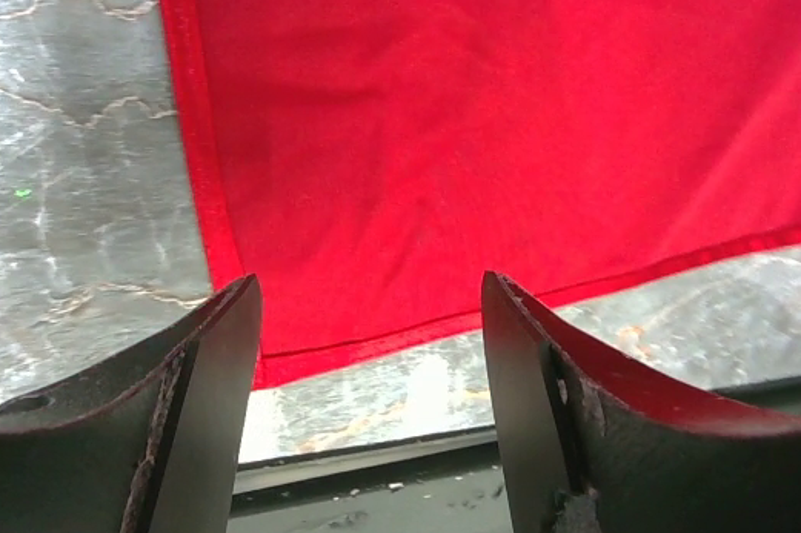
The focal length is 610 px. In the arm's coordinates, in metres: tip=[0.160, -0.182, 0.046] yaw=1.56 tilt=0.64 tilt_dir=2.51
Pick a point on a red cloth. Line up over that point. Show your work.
Red cloth: at (563, 68)
Where the gripper would land: (318, 235)
Offset right in the picture: about 0.085 m
Offset up in the picture: about 0.045 m
Picture right, in the arm's axes = (cos(yaw), sin(yaw)) = (cos(1.56), sin(1.56)) = (0.011, 1.000)
Picture up, in the arm's axes = (-sin(yaw), cos(yaw)) = (-1.000, 0.011)
Move = offset right * picture right + offset up * picture up = 0.085 * (0.011, 1.000) + 0.045 * (-1.000, 0.011) = (-0.044, 0.085) m
New position = tip + move = (0.160, -0.182) + (-0.044, 0.085) = (0.116, -0.097) m
Length of the move = sqrt((-0.044)^2 + 0.085^2) = 0.096 m
Lined up before the move (within 0.02 m)? 0.096 >= 0.02, so no
